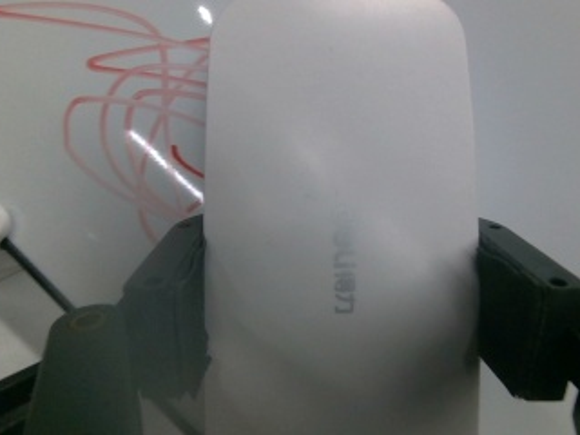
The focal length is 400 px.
Q1. what is distance of the red scribble seen at [124, 116] to the camera
A1. 11.8 cm

Q2. Let me know the depth of the eraser seen at [341, 225].
A2. 8.2 cm

Q3. Which is farther from the spot the photo was taken from, the spot at [28, 33] or the spot at [309, 122]?
A3. The spot at [28, 33]

Q4. Has the spot at [414, 106] got more than 4.4 cm of space between it and the camera? Yes or no?
A4. Yes

Q5. Check: the spot at [325, 272] nearer than 4 cm to camera? Yes or no?
A5. No

Q6. What is the distance between the camera and the spot at [109, 370]?
A6. 5.2 cm

Q7. Give the 3D distance separating the eraser seen at [341, 225] and the red scribble seen at [124, 116].
A7. 7.7 cm

